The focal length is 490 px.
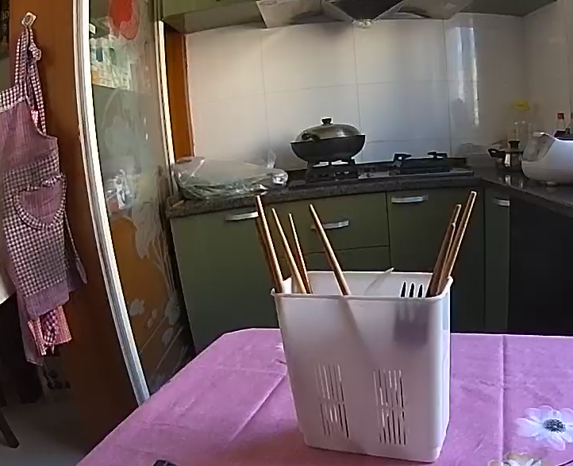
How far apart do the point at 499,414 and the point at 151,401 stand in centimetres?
41.3

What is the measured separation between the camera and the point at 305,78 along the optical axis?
2360 millimetres

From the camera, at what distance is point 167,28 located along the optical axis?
211.0 cm

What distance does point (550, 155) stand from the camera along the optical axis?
1.441 metres

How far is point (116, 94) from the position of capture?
1.606m

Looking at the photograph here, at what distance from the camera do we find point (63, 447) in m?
1.735

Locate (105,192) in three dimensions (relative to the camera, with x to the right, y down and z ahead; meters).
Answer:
(-0.578, -0.147, 1.488)

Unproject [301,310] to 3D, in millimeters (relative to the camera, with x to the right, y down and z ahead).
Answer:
(12, 63, 395)

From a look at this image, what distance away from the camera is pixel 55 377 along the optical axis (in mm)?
2140

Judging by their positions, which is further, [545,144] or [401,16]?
[401,16]

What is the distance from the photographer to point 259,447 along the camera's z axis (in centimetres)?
44.8

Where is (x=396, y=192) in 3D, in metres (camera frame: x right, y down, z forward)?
(0.425, -0.165, 1.893)

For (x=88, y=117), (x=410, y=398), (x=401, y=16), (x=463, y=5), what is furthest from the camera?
(x=401, y=16)

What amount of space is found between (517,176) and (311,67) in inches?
44.58

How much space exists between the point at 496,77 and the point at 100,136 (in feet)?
6.250

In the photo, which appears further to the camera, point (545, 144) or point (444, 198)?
point (444, 198)

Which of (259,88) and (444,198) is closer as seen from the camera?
(444,198)

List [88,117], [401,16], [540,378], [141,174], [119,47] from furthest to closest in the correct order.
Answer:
[401,16]
[141,174]
[119,47]
[88,117]
[540,378]

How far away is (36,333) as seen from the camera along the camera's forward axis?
136.8cm

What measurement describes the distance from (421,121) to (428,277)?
2124mm

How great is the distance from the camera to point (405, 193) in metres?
1.891

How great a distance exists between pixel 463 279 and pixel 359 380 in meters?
1.701

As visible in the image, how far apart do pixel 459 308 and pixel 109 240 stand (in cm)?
142.4
